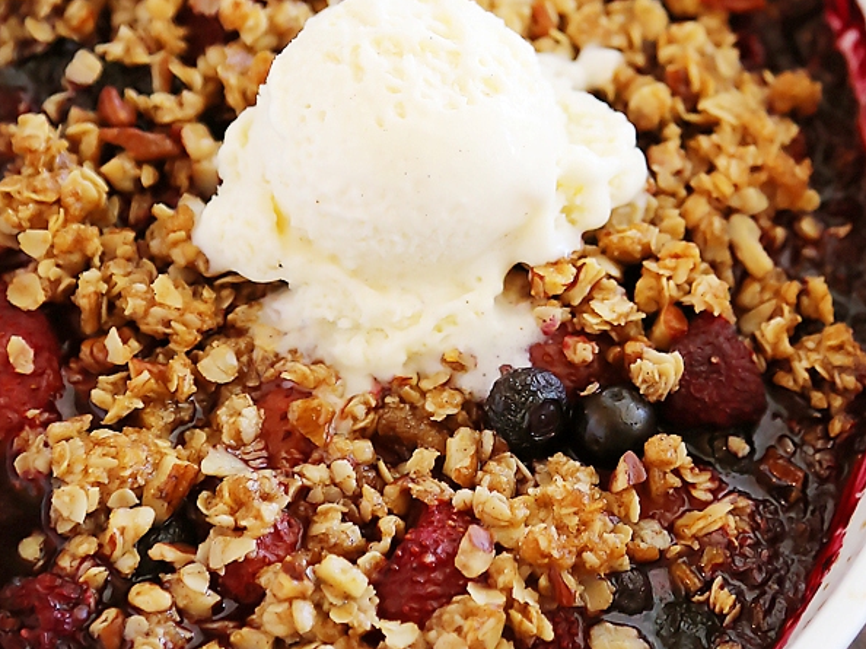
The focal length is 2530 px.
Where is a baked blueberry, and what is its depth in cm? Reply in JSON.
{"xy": [528, 410], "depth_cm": 32.6}
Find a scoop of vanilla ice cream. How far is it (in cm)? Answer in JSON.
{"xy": [413, 181], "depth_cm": 33.0}
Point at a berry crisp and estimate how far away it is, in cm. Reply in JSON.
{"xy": [252, 460], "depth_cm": 32.9}
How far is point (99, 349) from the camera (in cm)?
33.4
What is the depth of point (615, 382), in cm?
33.6
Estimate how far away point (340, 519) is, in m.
0.322
